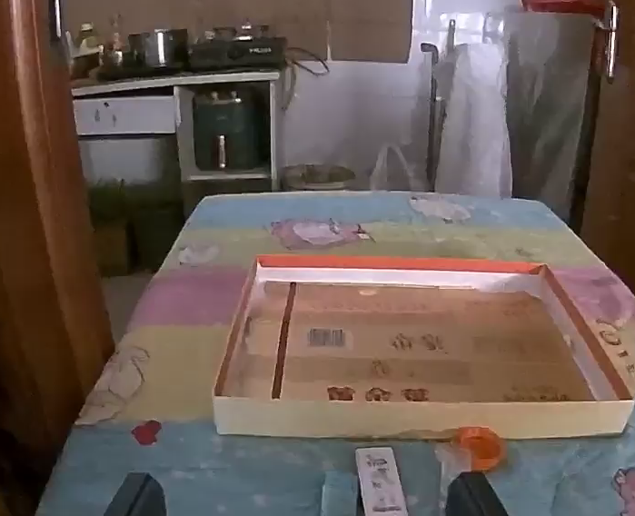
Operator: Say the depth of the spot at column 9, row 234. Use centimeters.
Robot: Approx. 31.7 centimeters.
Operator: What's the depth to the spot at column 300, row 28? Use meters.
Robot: Approx. 2.177 meters.
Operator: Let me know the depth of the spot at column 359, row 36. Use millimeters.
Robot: Approx. 2192 millimeters.
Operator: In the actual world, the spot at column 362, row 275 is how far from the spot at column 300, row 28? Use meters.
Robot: Approx. 1.891 meters.
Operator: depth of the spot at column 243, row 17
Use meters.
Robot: Approx. 2.153 meters.
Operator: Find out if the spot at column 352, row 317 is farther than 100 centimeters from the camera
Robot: No.
